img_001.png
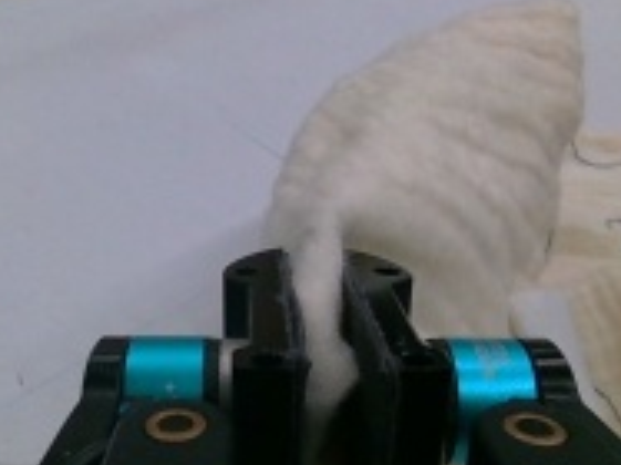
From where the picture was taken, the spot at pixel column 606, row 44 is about 39.3 cm away.
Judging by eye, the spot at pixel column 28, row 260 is 20.5 cm from the camera.
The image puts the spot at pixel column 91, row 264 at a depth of 20.9 cm.
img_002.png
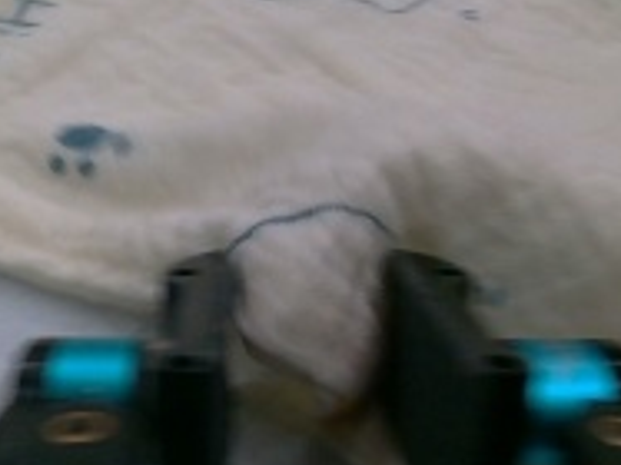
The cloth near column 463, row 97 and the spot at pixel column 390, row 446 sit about 7.5 cm from each other.
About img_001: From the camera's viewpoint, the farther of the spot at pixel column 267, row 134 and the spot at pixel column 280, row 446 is the spot at pixel column 267, row 134.
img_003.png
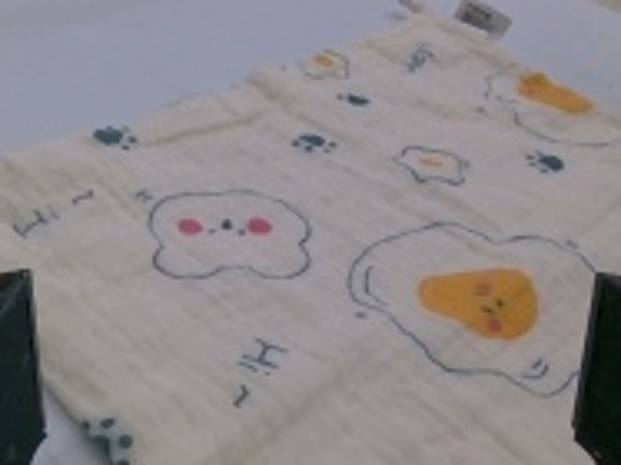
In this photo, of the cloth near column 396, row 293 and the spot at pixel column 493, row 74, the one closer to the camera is the cloth near column 396, row 293.
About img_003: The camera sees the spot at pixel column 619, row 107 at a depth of 37.9 cm.
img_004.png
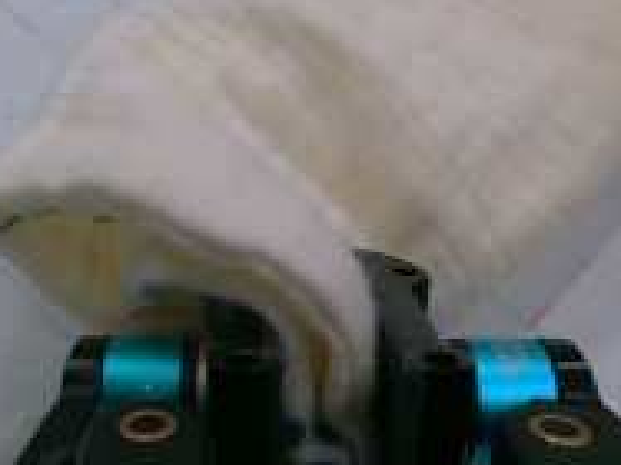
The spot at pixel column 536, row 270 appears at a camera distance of 13.2 cm.
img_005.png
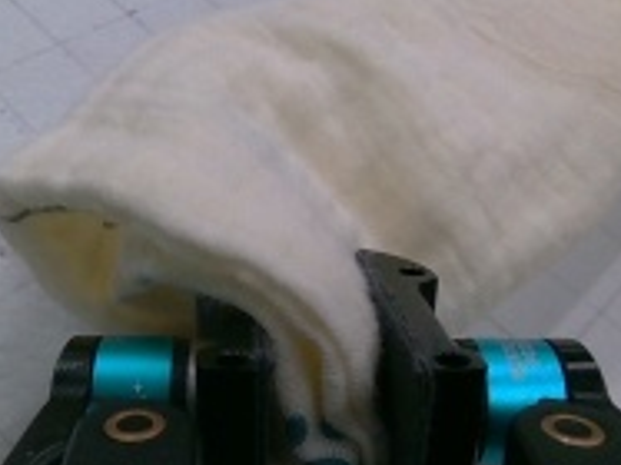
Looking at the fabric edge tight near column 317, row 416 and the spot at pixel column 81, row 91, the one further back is the spot at pixel column 81, row 91.
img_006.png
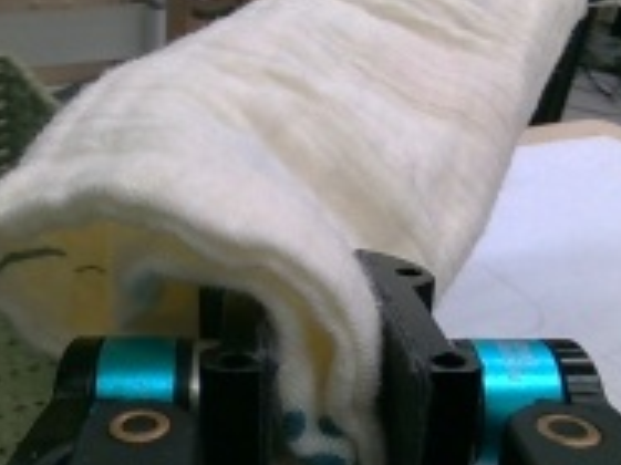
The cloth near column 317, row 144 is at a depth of 16.0 cm.
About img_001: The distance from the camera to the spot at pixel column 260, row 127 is 27.9 cm.
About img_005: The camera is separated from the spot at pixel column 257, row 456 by 7.7 cm.
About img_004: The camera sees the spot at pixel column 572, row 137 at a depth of 11.9 cm.
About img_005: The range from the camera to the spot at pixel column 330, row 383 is 8.7 cm.
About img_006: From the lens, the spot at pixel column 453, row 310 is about 45.3 cm away.
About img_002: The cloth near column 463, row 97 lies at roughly 14.2 cm from the camera.
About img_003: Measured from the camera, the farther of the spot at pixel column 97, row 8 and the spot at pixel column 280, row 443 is the spot at pixel column 97, row 8.
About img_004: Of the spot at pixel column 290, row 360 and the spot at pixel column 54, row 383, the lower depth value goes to the spot at pixel column 290, row 360.
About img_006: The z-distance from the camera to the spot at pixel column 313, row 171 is 15.3 cm.
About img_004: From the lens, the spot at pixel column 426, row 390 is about 7.4 cm away.
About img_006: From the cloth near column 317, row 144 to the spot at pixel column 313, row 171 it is 0.9 cm.
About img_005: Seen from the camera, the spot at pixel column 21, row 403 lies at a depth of 10.7 cm.
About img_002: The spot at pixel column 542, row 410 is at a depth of 7.6 cm.
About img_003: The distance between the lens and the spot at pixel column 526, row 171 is 30.9 cm.
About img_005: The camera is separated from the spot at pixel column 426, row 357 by 7.7 cm.
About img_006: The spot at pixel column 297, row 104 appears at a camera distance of 16.7 cm.
